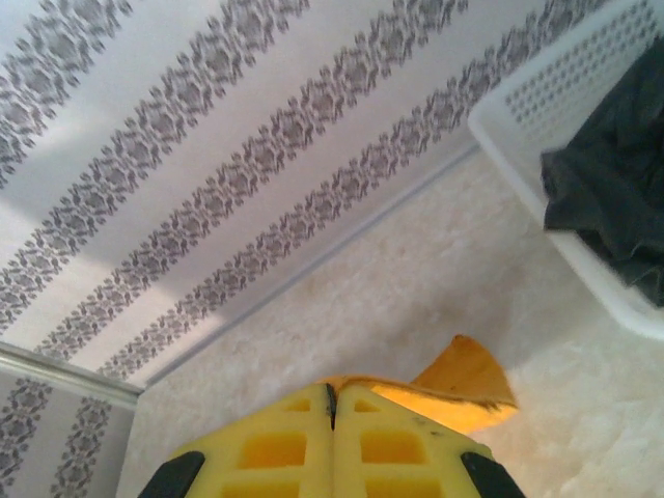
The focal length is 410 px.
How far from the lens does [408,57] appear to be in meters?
0.54

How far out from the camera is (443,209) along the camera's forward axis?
23.35 inches

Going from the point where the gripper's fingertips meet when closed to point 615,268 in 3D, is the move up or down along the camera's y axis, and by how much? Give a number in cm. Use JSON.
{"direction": "up", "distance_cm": 2.4}

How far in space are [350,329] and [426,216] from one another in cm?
20.2

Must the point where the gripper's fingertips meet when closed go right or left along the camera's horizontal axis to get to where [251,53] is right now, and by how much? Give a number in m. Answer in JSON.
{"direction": "left", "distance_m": 0.102}

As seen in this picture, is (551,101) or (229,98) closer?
(551,101)

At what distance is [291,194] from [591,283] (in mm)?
457

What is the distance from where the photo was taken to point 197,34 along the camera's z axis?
19.28 inches

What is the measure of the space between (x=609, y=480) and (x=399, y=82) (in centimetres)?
49.3

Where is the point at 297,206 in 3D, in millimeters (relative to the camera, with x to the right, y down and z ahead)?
(-58, -77, 678)

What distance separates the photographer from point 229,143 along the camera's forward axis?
1.935 feet

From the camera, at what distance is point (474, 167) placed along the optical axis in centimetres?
59.1

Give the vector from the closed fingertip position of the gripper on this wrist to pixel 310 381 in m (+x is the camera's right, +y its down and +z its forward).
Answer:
(-0.032, 0.152, 0.503)

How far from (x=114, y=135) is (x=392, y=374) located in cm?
49.3

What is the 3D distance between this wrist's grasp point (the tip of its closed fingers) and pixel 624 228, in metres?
0.34

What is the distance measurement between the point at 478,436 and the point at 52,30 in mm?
647

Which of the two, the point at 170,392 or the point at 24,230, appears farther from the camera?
the point at 170,392

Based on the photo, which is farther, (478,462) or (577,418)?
(577,418)

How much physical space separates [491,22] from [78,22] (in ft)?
1.64

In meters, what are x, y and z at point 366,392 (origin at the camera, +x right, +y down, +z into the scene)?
(0.007, 0.029, 0.086)

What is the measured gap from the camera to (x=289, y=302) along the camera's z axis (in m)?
0.73

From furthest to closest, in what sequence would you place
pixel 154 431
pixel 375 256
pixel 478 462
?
1. pixel 154 431
2. pixel 375 256
3. pixel 478 462

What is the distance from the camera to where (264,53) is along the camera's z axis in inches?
20.16

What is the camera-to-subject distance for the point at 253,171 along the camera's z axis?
2.048 feet

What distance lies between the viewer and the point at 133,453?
32.78 inches

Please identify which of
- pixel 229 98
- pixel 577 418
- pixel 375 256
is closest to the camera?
pixel 577 418

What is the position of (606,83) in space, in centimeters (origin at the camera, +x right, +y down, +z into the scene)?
(31.6, -19.6, 46.4)
